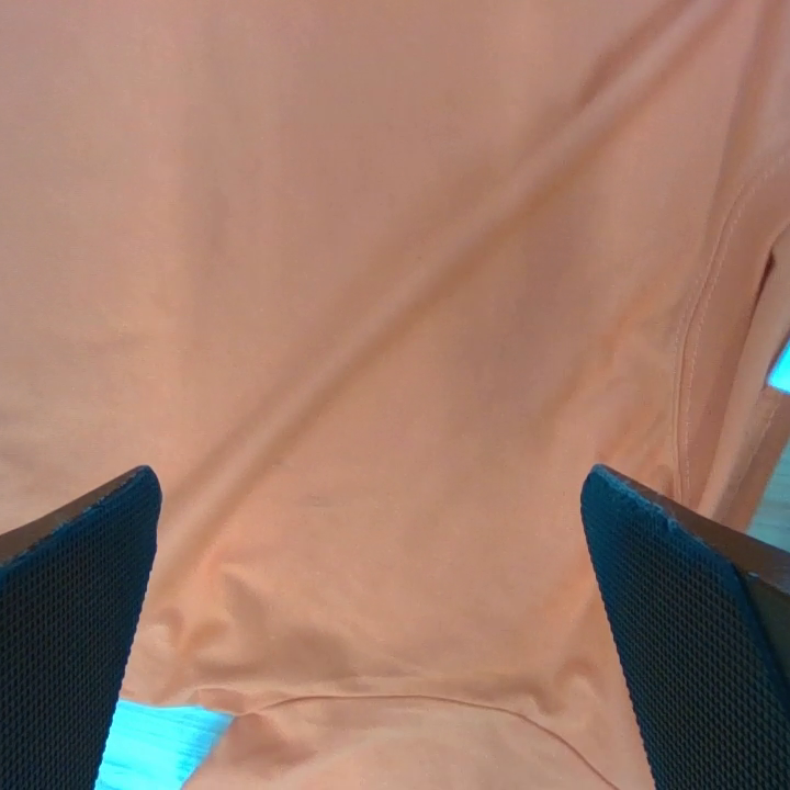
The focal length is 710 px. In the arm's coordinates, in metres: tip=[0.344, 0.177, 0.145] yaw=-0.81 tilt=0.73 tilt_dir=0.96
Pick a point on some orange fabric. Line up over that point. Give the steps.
Orange fabric: at (369, 259)
Going straight down, the gripper lands at: (438, 380)
Gap right in the image ≈ -0.027 m
Gap up in the image ≈ 0.047 m
Image right, in the arm's axes = (cos(yaw), sin(yaw)) = (cos(-0.81), sin(-0.81)) = (0.689, -0.724)
Image up, in the arm's axes = (-sin(yaw), cos(yaw)) = (0.724, 0.689)
Move = gap right × image right + gap up × image up = -0.027 × (0.689, -0.724) + 0.047 × (0.724, 0.689) = (0.015, 0.052) m
New position = tip + move = (0.344, 0.177) + (0.015, 0.052) = (0.359, 0.229) m
Length of the move = √(0.015² + 0.052²) = 0.054 m
Lined up already (within 0.02 m)? 0.054 ≥ 0.02, so no
